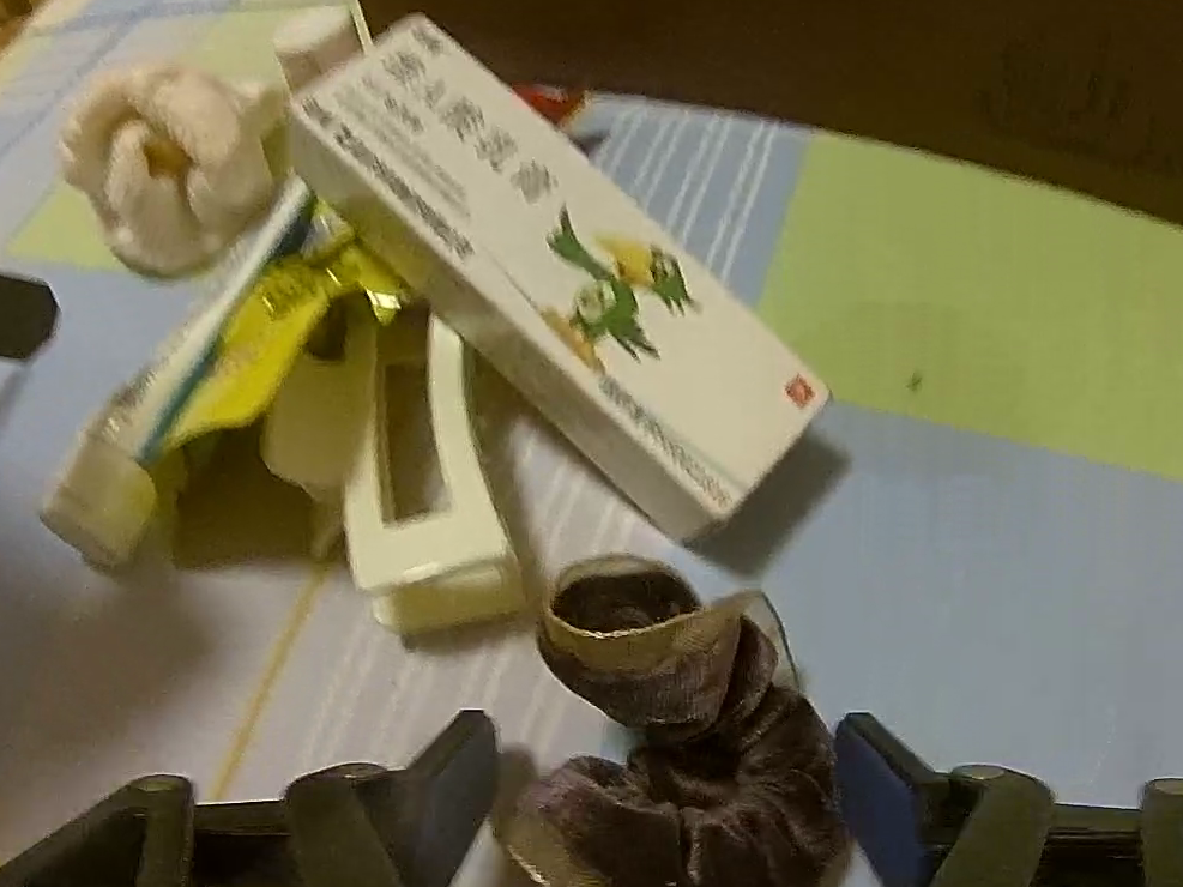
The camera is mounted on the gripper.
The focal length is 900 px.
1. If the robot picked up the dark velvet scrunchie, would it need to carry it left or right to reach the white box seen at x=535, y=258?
left
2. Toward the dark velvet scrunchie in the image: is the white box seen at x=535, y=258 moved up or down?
down
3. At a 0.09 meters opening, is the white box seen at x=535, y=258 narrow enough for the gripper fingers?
yep
